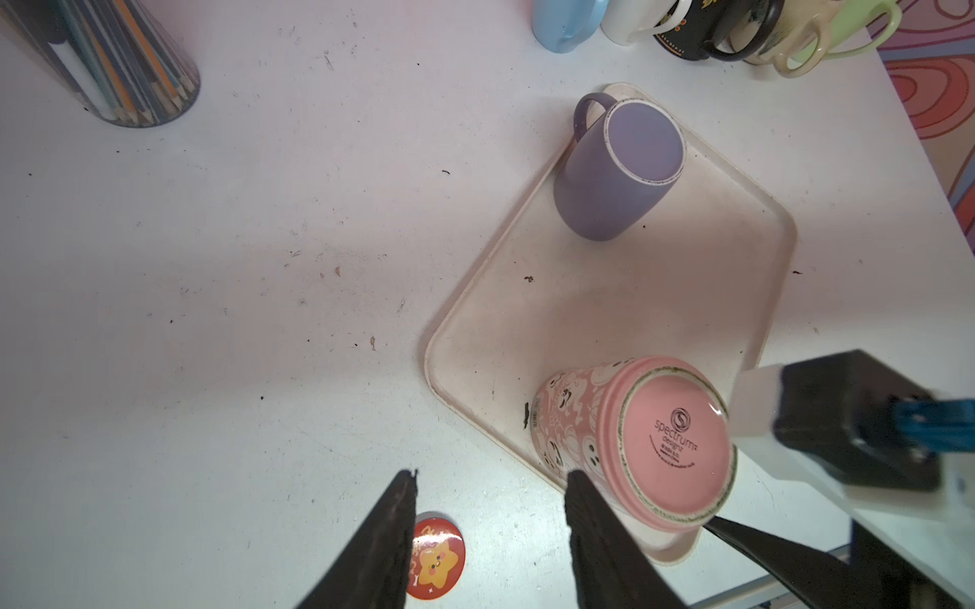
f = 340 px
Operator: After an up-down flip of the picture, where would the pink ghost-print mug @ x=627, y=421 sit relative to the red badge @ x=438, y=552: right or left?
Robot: right
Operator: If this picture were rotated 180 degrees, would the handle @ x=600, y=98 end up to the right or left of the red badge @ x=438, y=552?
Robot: left
